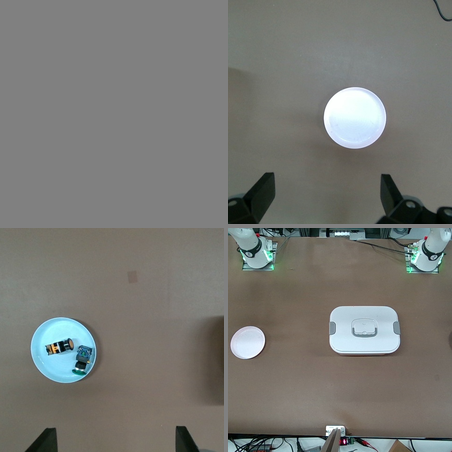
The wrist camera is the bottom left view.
How much do the fingers need to go left or right to get in line with the orange switch at 60,347, in centimetres? Format: JSON Count right as positive.
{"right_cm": -17.6}
How far is the orange switch at 60,347 from the tool's pointing line, up or down, in the wrist camera image, in centimetres? Format: JSON Count down as positive.
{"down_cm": -4.9}
How far is the orange switch at 60,347 beyond where the jaws currently end, along the gripper axis, in centimetres? Format: JSON
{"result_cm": 37.8}
